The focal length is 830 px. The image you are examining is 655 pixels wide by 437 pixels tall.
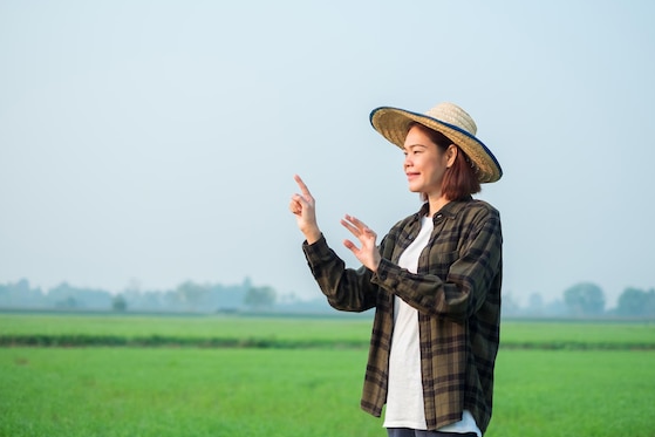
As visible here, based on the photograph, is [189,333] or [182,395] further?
[189,333]

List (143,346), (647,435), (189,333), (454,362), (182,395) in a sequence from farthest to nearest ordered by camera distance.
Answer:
(189,333), (143,346), (182,395), (647,435), (454,362)

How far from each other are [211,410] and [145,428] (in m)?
2.48

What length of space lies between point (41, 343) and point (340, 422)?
55.1ft

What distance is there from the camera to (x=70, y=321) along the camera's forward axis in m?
39.8

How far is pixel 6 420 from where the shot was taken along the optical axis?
309 inches

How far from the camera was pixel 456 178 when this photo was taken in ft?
8.81

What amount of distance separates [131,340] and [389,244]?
83.4 feet

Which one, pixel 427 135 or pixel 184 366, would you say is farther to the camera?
pixel 184 366

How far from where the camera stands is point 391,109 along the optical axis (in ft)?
9.29

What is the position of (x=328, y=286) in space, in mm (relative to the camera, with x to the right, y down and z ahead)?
(4, 223, 2728)

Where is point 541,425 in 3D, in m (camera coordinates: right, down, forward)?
(2.44, 2.36, 9.42)

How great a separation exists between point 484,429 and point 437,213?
26.9 inches

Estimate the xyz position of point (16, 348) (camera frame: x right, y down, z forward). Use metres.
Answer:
(-8.06, 3.38, 21.72)

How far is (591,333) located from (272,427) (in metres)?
32.5

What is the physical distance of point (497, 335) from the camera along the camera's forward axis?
2670 millimetres

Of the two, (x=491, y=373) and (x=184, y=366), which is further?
(x=184, y=366)

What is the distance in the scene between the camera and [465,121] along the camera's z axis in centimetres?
272

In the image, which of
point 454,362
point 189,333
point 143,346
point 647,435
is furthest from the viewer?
point 189,333

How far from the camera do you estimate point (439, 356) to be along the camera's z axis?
2470 mm

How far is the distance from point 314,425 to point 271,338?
20.3 meters

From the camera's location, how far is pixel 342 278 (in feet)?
8.98

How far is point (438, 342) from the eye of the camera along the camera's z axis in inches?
97.7
